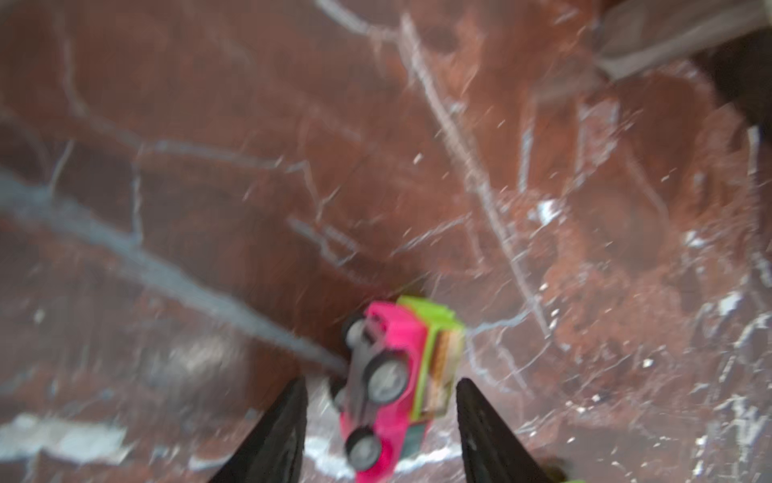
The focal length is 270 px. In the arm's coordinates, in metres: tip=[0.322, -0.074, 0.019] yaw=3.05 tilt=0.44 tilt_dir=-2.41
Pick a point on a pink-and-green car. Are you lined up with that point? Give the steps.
Pink-and-green car: pixel (403, 337)
Spot straight below the gripper: (382, 397)
Offset right in the picture ≈ 0.003 m
Offset up in the picture ≈ 0.026 m
Picture right, in the arm's axes = (cos(yaw), sin(yaw)) = (cos(3.05), sin(3.05)) = (-0.996, 0.091)
Picture up, in the arm's axes = (-sin(yaw), cos(yaw)) = (-0.091, -0.996)
Move = offset right × picture right + offset up × picture up = 0.003 × (-0.996, 0.091) + 0.026 × (-0.091, -0.996) = (-0.005, -0.026) m
Target = tip + move = (0.322, -0.074) + (-0.005, -0.026) = (0.317, -0.100) m
Length of the move = √((-0.005)² + (-0.026)²) = 0.026 m
Lined up (within 0.02 m)? 0.026 ≥ 0.02, so no
